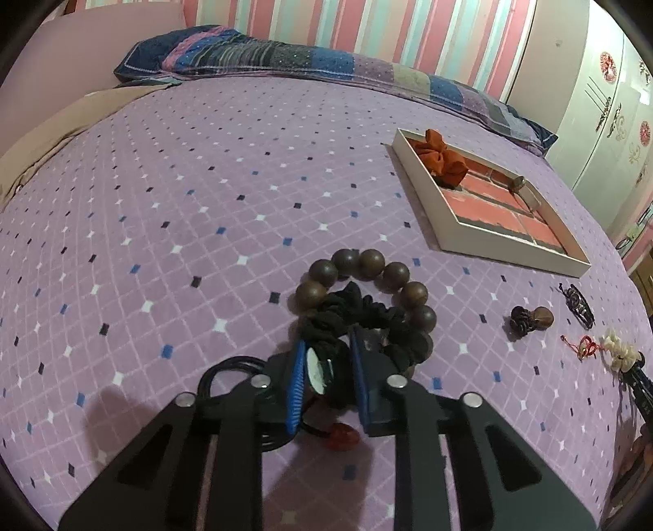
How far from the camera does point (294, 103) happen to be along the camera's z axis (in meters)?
0.470

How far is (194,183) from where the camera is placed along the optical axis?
0.735 ft

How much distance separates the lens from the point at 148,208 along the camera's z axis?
0.620 feet

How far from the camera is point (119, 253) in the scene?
5.90 inches

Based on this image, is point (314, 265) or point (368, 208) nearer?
point (314, 265)

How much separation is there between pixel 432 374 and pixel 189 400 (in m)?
0.135

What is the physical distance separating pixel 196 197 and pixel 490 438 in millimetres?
260

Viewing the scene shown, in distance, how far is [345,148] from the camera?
0.330 m

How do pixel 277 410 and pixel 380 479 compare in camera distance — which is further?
pixel 380 479

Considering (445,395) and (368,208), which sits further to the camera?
(368,208)

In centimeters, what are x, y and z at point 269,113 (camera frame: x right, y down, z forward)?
(-11.0, -29.5, 40.7)

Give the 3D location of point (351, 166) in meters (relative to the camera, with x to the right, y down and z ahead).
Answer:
(0.031, -0.126, 0.294)

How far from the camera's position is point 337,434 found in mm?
98

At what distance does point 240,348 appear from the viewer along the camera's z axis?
0.423ft

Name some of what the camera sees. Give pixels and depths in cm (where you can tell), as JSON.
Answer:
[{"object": "black scrunchie", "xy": [347, 319], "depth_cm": 13.4}, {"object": "cord", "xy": [343, 435]}, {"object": "purple bedspread", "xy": [184, 245], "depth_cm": 16.8}]

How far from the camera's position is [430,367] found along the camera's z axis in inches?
5.54

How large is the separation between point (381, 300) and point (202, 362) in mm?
121

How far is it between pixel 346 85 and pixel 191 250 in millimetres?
902
